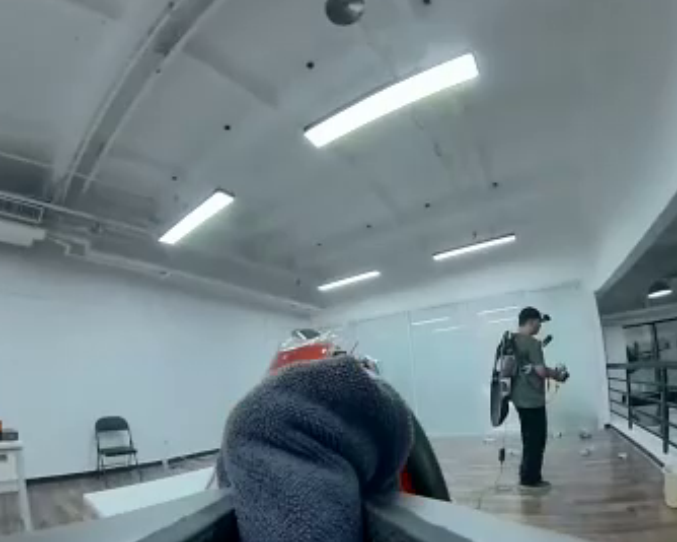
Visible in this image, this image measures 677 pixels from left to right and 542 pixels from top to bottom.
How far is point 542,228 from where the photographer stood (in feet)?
16.413

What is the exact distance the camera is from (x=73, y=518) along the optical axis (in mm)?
1514

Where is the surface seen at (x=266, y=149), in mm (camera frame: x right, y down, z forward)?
(-803, -1431, 3496)

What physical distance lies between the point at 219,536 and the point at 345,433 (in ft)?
0.157

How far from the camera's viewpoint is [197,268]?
14.686 feet

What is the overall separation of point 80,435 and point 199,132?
3896mm

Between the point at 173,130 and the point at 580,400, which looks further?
the point at 580,400

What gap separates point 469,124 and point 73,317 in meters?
5.422

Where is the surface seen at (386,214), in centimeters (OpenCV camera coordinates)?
(81.0, -97.4, 531.5)

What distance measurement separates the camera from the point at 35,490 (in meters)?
1.857

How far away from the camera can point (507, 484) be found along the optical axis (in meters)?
2.368

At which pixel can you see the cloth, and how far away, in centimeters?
(303, 494), 6.8 centimeters

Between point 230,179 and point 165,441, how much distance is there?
381.9cm

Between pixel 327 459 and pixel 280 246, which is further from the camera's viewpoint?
pixel 280 246

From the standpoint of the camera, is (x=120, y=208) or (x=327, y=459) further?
(x=120, y=208)

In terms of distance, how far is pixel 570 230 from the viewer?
4.710 m

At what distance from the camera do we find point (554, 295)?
4644 mm

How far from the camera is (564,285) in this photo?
4597 millimetres
